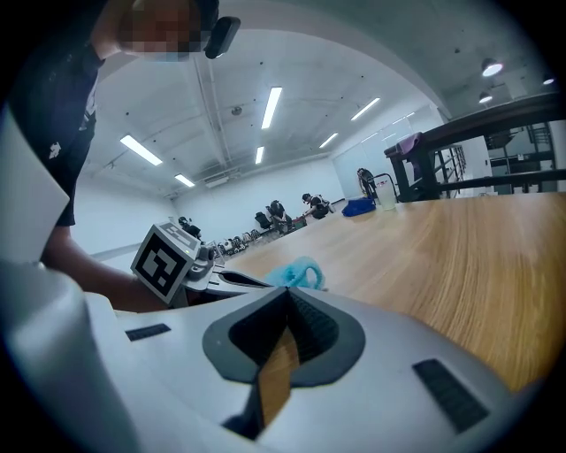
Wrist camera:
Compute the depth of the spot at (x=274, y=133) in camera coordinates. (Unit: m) 4.196
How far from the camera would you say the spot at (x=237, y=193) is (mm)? 5396
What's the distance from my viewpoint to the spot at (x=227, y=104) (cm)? 222.6
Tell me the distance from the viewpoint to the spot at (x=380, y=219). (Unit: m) 0.437
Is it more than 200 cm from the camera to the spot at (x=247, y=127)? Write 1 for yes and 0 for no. 1
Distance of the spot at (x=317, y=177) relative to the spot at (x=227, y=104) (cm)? 486.4
